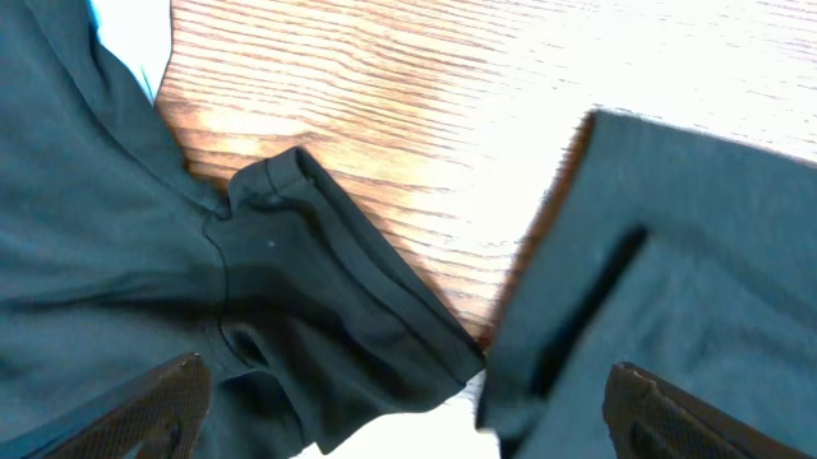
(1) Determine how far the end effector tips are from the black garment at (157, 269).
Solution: Measured at the fingertips, my distance to the black garment at (157, 269) is 173 millimetres.
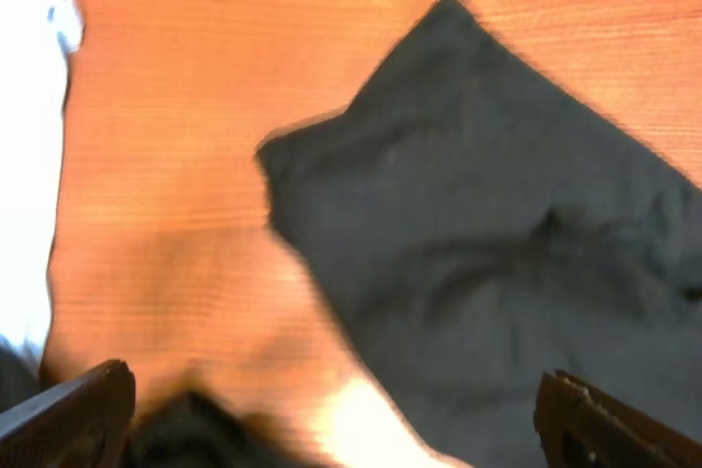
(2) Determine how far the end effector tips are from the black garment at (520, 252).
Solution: Measured at the fingertips, my distance to the black garment at (520, 252) is 205 millimetres.
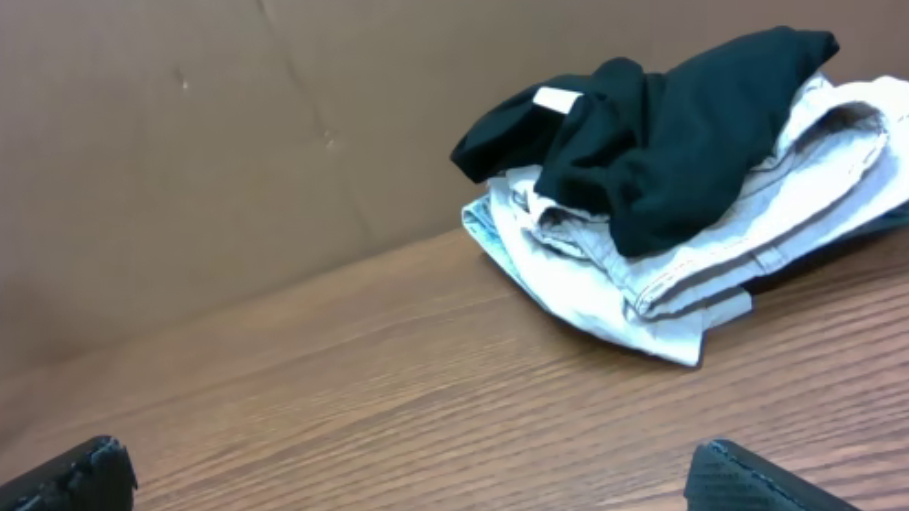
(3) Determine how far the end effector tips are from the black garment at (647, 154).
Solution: Measured at the fingertips, my distance to the black garment is 300 millimetres.
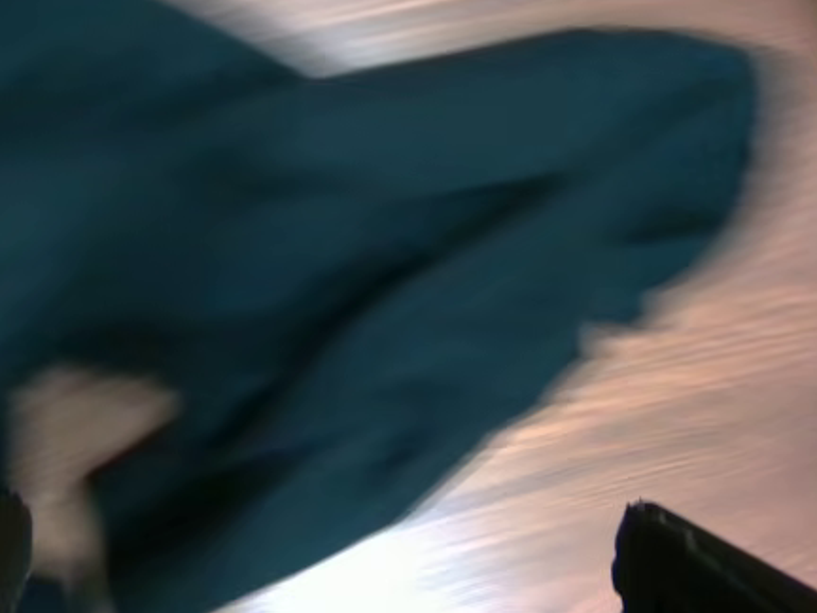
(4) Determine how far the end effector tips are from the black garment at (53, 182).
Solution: Measured at the fingertips, my distance to the black garment at (53, 182) is 273 millimetres.
